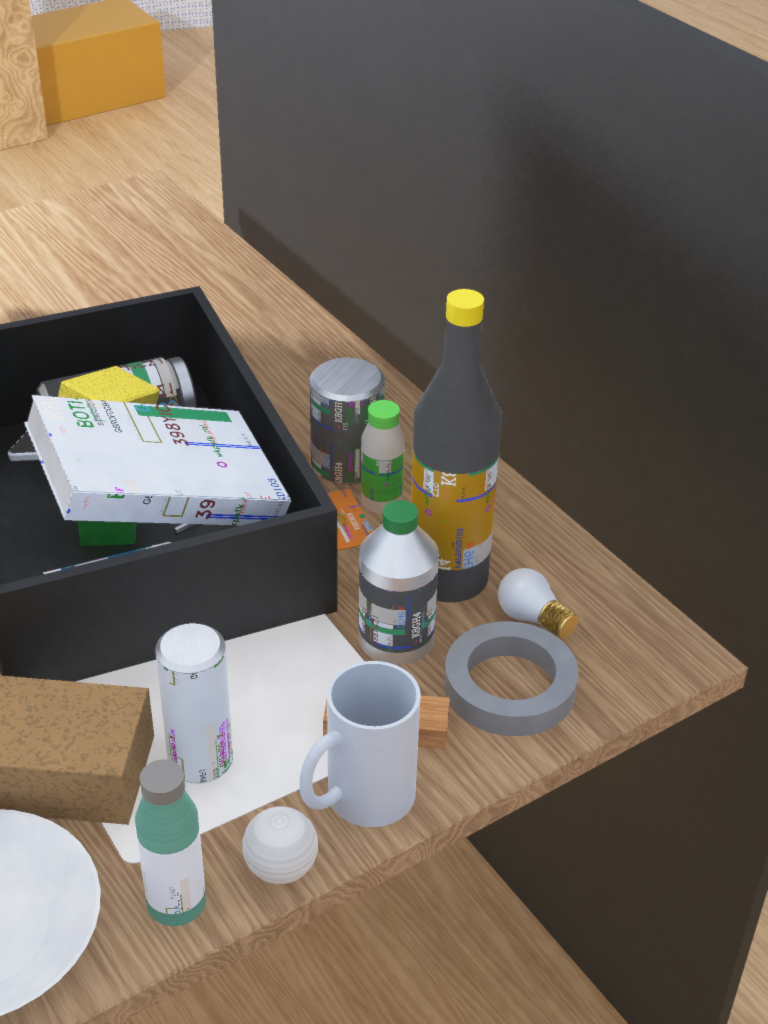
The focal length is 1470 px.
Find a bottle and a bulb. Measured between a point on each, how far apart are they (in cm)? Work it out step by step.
Bottle: at (398, 587), depth ≈ 123.3 cm
Bulb: at (535, 602), depth ≈ 130.4 cm
Offset in the image plane ≈ 12.3 cm
Depth offset = 130.4 - 123.3 = 7.1 cm
Straight-line distance = sqrt(offset in the image plane^2 + depth offset^2) = sqrt(12.3^2 + 7.1^2) = 14.2 cm
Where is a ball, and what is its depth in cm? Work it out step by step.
Location: (280, 845)
Edges: (280, 807), (280, 883)
Size in pixels = 883 - 807 = 76 px
True size ≈ 5.5 cm
Depth = focal length * true size / size in pixels = 1470 * 5.5 / 76 = 106.4 cm
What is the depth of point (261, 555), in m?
1.264
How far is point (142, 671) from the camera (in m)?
1.278
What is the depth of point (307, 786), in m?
1.100
